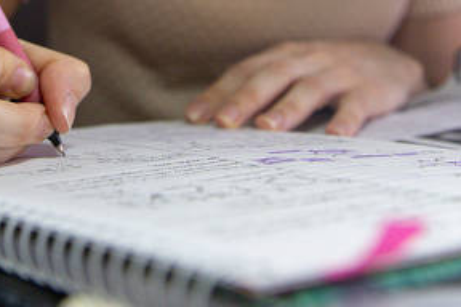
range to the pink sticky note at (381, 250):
43.8 centimetres
